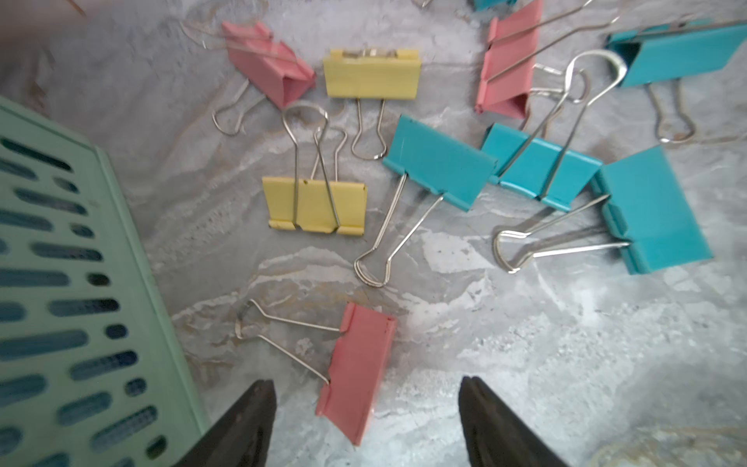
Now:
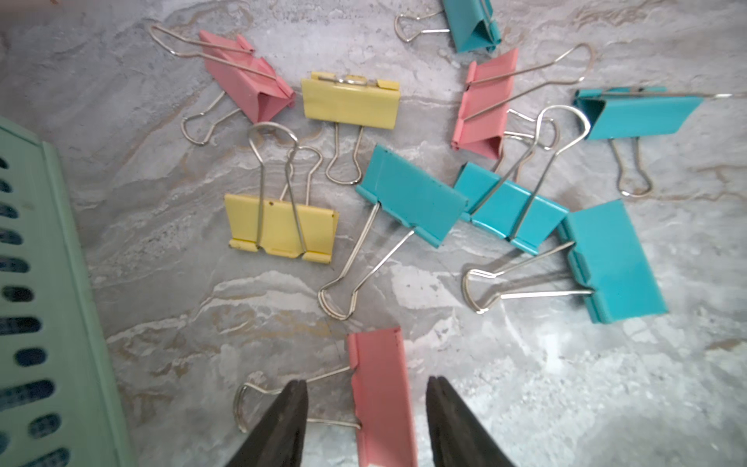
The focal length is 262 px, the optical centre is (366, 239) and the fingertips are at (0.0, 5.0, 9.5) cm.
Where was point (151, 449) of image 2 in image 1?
[219, 408]
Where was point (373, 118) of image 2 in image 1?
[395, 89]
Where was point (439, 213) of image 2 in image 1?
[466, 177]
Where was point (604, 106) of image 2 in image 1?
[640, 48]
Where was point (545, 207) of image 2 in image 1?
[577, 161]
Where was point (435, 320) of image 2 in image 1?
[468, 282]
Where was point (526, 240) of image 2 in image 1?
[557, 197]
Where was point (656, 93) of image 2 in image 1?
[700, 27]
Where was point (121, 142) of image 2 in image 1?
[161, 139]
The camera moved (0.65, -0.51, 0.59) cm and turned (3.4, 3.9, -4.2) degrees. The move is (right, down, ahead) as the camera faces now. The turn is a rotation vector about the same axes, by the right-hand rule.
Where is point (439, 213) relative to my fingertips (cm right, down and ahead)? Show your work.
In image 1: (466, 177)
Lens distortion: small, but non-square pixels can throw off triangulation
Depth ≈ 11.7 cm
Right of the camera = (x - centre x) · depth / focal length = (439 - 366) · 11.7 / 262 = 3.3 cm
Down from the camera = (y - centre y) · depth / focal length = (213 - 239) · 11.7 / 262 = -1.2 cm
From the fingertips = (right, down, depth) - fingertips = (3.3, -1.2, 11.7) - (0.0, 5.0, 9.5) = (3.3, -6.2, 2.2) cm
Between the fingers? no
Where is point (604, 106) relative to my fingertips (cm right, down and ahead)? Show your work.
In image 1: (640, 48)
Lens distortion: small
Without the rotation = (640, 48) rotated by (-3.4, -3.9, 4.2) degrees = (607, 100)
Disparity in y = 100 - 106 = -6 px, too small to triangulate
Depth ≈ 13.8 cm
Right of the camera ≈ 12.6 cm
Down from the camera ≈ -6.6 cm
From the fingertips = (right, down, depth) - fingertips = (12.6, -6.6, 13.8) - (0.0, 5.0, 9.5) = (12.6, -11.6, 4.3) cm
Between the fingers? no
